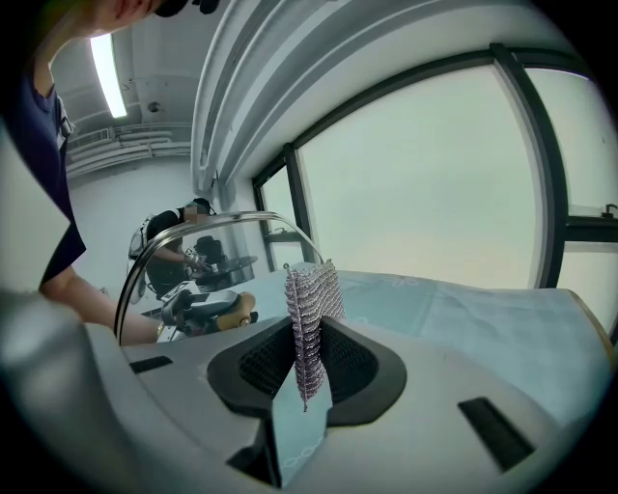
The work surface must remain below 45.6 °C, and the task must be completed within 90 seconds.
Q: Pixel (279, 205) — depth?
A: About 176.2 cm.
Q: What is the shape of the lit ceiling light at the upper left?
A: It is a long, narrow rectangle.
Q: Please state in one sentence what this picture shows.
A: A gripper holds a piece of textured, greyish-purple cloth in front of a table with a pale blue covering, in a room with large windows.
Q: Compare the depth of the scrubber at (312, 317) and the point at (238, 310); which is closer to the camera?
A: The scrubber is closer.
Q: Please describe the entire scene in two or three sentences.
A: The image is a wide-angle view from a gripper, with a textured cloth held between its dark jaws and a transparent, metal-rimmed object standing behind it. A person is partly visible on the left, and another person is in the background. Large windows with dark frames line the right side, and pipes run along the ceiling.
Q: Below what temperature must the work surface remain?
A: Below 45.6 °C.
